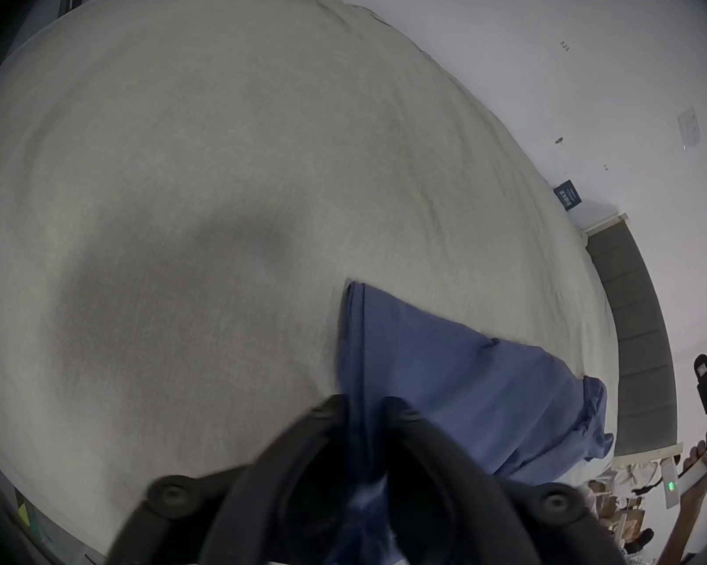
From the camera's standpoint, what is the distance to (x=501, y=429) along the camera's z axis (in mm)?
152

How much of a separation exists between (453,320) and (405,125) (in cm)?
20.5

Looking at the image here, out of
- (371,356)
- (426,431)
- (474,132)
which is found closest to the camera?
(426,431)

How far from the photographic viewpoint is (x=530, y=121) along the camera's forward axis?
0.718 metres

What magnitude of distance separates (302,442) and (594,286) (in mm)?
1157

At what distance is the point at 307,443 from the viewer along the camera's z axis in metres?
0.068

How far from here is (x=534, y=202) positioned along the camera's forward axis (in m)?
0.457

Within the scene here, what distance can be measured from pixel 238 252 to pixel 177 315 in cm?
4.0

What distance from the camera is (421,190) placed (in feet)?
0.652

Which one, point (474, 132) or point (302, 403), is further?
point (474, 132)

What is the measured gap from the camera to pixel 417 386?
0.127m

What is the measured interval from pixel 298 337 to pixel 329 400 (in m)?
0.032

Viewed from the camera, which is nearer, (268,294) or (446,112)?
(268,294)

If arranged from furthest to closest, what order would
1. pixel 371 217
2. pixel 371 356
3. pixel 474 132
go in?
pixel 474 132
pixel 371 217
pixel 371 356

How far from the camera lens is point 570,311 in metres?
0.372

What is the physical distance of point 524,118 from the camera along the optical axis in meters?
0.718

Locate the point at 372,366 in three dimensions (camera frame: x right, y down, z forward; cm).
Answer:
(0.9, 4.1, 11.8)

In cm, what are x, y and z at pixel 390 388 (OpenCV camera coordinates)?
(1.8, 5.3, 11.8)

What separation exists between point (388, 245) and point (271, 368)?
10.2cm

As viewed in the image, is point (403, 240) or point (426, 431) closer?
point (426, 431)

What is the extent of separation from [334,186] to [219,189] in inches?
2.78

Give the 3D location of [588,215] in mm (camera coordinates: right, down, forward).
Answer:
(1272, -382, 925)

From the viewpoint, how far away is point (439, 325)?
148 millimetres
